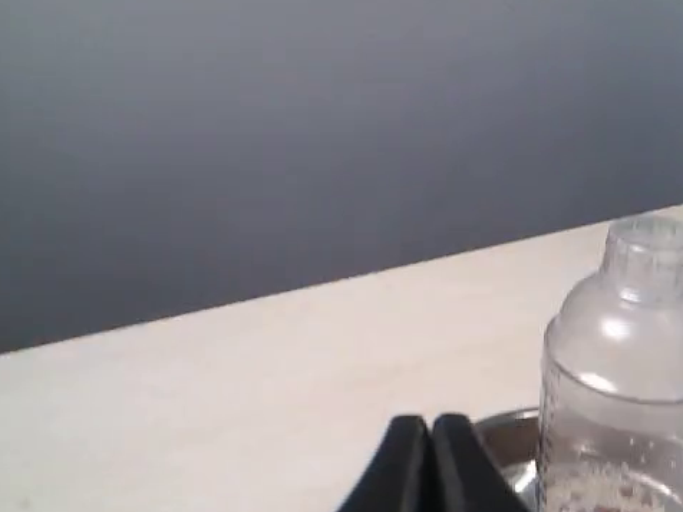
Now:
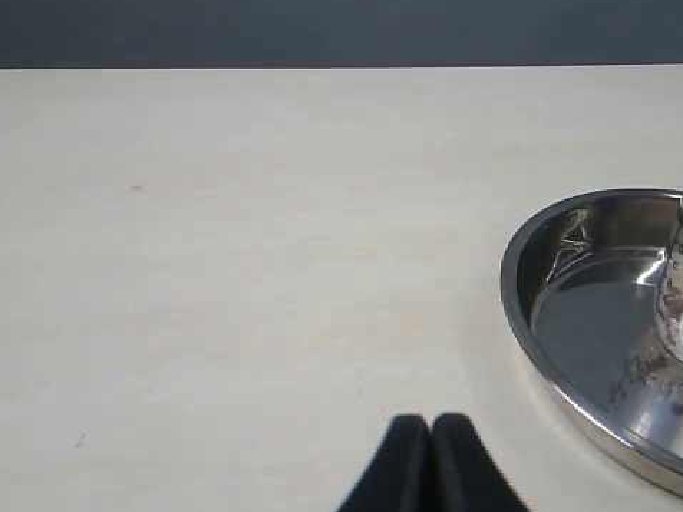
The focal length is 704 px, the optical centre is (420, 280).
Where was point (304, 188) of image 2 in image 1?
[195, 460]
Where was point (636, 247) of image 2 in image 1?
[512, 464]
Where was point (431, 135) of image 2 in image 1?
[315, 364]
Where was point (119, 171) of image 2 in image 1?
[4, 484]
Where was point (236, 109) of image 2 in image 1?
[120, 376]
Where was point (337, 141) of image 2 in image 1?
[225, 392]
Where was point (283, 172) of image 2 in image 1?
[173, 445]
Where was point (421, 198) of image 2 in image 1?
[311, 445]
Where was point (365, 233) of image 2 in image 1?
[259, 503]
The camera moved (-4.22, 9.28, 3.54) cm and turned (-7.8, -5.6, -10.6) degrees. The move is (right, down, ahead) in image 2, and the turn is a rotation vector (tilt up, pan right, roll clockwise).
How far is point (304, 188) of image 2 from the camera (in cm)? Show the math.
In image 1: (195, 460)
Lens distortion: small
Corrected for the turn = (195, 460) rotated by (7.8, 5.6, 10.6) degrees = (253, 322)
Shift in y = 322 − 188 = 134 px
Pixels from centre = 322 − 280 = 42 px
Depth = (focal length × move down − pixels from centre × move ahead) ÷ shift = (704 × 9.28 − 42 × 3.54) ÷ 134 = (6533.12 − 148.68) ÷ 134 = 6384.44 ÷ 134 = 47.6 cm
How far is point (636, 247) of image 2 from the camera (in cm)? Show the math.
In image 1: (512, 464)
Lens distortion: small
Corrected for the turn = (512, 464) rotated by (7.8, 5.6, 10.6) degrees = (553, 387)
Shift in y = 387 − 247 = 140 px
Pixels from centre = 387 − 280 = 107 px
Depth = (focal length × move down − pixels from centre × move ahead) ÷ shift = (704 × 9.28 − 107 × 3.54) ÷ 140 = (6533.12 − 378.78) ÷ 140 = 6154.34 ÷ 140 = 44.0 cm
